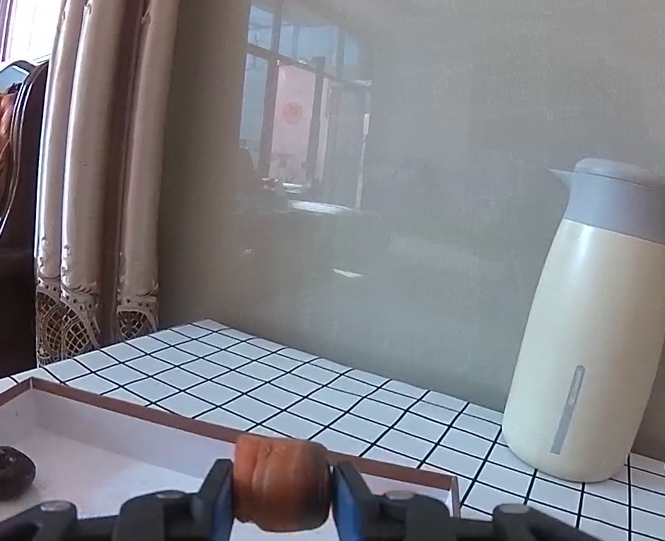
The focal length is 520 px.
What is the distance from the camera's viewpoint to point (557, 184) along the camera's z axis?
520mm

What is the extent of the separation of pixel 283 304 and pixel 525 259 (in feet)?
1.036

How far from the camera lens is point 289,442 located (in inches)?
5.28

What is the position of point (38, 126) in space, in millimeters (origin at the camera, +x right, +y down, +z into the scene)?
(-468, -252, 744)

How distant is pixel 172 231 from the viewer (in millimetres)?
775

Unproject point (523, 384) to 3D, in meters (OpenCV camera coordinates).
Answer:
(0.171, 0.097, 0.441)

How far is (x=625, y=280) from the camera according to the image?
37.9 centimetres

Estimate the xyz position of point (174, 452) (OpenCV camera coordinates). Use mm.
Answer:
(-112, 127, 346)

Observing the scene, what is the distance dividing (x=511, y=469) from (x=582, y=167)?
267mm

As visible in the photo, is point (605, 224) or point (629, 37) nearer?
point (605, 224)

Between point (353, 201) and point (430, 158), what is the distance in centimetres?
10.9

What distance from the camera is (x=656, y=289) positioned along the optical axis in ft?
1.241

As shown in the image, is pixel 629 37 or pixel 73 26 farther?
pixel 73 26

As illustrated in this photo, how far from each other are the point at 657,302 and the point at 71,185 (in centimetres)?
69.5

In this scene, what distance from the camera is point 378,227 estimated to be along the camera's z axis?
0.623 metres

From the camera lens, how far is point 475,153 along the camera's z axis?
56.1 centimetres

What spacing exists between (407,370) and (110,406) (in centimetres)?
36.3

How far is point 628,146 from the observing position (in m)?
0.479

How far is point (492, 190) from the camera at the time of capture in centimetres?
55.4

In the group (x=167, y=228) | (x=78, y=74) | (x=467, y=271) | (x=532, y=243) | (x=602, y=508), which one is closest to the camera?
(x=602, y=508)

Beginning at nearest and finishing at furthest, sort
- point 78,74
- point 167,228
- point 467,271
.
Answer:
point 467,271 < point 78,74 < point 167,228

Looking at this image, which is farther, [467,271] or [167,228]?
[167,228]

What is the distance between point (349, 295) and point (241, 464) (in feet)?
1.705
